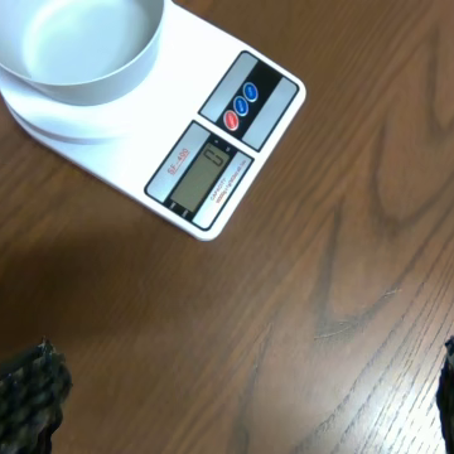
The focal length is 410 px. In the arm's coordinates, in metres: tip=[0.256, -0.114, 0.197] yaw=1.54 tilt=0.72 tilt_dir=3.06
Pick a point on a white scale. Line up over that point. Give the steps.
White scale: pixel (175, 143)
Going straight down, the gripper lands at: (239, 349)
Offset right in the picture ≈ -0.051 m
Offset up in the picture ≈ 0.146 m
Picture right, in the arm's axes = (cos(yaw), sin(yaw)) = (cos(1.54), sin(1.54)) = (0.031, 1.000)
Picture up, in the arm's axes = (-sin(yaw), cos(yaw)) = (-1.000, 0.031)
Move = offset right × picture right + offset up × picture up = -0.051 × (0.031, 1.000) + 0.146 × (-1.000, 0.031) = (-0.148, -0.046) m
Goal = tip + move = (0.256, -0.114) + (-0.148, -0.046) = (0.108, -0.160) m
Length of the move = √((-0.148)² + (-0.046)²) = 0.155 m
Lined up already (within 0.02 m)? 0.155 ≥ 0.02, so no
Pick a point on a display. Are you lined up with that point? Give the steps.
Display: pixel (207, 168)
Going straight down, the gripper lands at: (239, 349)
Offset right in the picture ≈ -0.027 m
Offset up in the picture ≈ 0.128 m
Picture right, in the arm's axes = (cos(yaw), sin(yaw)) = (cos(1.54), sin(1.54)) = (0.031, 1.000)
Picture up, in the arm's axes = (-sin(yaw), cos(yaw)) = (-1.000, 0.031)
Move = offset right × picture right + offset up × picture up = -0.027 × (0.031, 1.000) + 0.128 × (-1.000, 0.031) = (-0.129, -0.023) m
Goal = tip + move = (0.256, -0.114) + (-0.129, -0.023) = (0.127, -0.137) m
Length of the move = √((-0.129)² + (-0.023)²) = 0.131 m
Lined up (within 0.02 m)? 0.131 ≥ 0.02, so no
